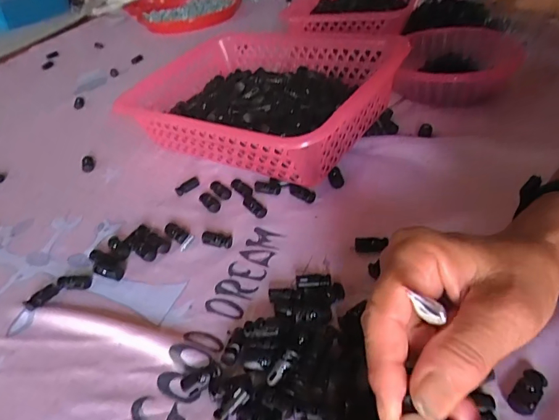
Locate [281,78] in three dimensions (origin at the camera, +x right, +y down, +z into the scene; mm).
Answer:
(2, -149, 498)

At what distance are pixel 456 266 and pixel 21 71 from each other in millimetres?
942

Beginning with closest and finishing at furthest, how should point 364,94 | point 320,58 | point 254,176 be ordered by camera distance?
point 364,94, point 254,176, point 320,58

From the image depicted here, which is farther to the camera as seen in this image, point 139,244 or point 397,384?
point 139,244

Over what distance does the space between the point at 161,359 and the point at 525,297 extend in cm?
23.7

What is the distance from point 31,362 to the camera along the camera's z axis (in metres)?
0.327

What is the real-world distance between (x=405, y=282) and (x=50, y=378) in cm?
26.5

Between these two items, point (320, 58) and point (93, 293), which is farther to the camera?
point (320, 58)

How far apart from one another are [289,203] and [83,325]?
21.2 centimetres

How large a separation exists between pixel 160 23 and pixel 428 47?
24.62 inches

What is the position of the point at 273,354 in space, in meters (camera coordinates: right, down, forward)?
(-0.004, 0.098, 0.298)

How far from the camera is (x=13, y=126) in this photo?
673 millimetres

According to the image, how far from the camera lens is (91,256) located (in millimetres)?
406

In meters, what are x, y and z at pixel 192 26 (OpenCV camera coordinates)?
(-0.189, -0.397, 0.954)

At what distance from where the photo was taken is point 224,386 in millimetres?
284

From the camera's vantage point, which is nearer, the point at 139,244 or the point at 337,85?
the point at 139,244

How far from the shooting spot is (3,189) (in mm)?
525

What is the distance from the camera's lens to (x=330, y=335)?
0.304m

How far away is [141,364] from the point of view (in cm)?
31.4

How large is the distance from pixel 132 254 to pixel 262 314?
0.146 m

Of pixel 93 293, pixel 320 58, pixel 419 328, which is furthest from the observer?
pixel 320 58

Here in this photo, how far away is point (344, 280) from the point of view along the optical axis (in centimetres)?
34.6

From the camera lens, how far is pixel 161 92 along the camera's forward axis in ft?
1.830
